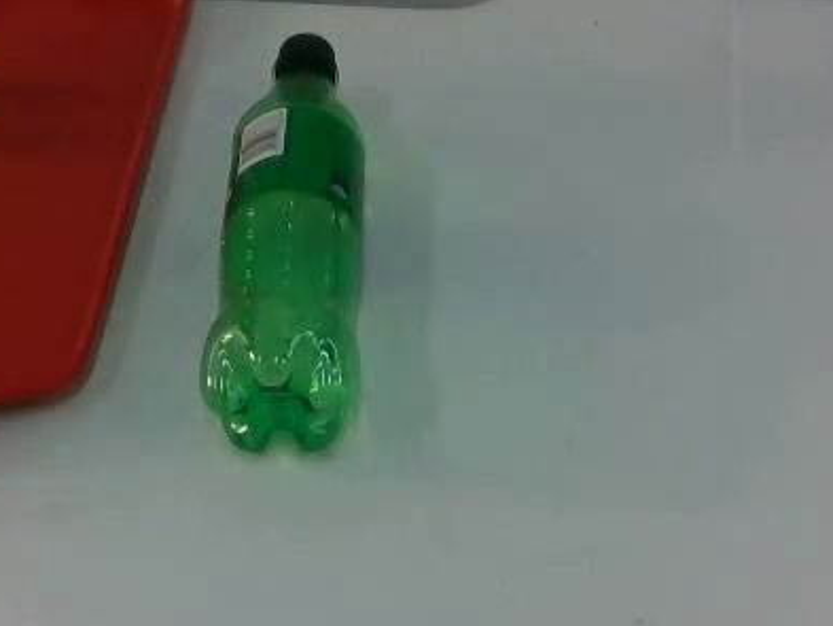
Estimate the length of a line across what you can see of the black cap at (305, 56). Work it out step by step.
Real span ~ 2.8 cm
Endpoints: (277, 54), (336, 60)
Span in the image = sqrt((336 - 277)**2 + (60 - 54)**2) = 59 px
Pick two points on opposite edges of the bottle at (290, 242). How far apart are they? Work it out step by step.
Real span ~ 5.7 cm
Endpoints: (224, 241), (362, 244)
Span in the image = sqrt((362 - 224)**2 + (244 - 241)**2) = 138 px
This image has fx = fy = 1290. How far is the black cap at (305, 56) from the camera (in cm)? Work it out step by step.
Distance from the camera = focal length * real span / span in the image = 1290 * 2.8 / 59 = 61.2 cm
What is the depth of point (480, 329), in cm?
55.0
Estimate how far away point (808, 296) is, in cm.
55.1
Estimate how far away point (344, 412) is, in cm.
49.8
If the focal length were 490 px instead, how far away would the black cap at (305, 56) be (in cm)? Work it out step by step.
Distance from the camera = focal length * real span / span in the image = 490 * 2.8 / 59 = 23.3 cm
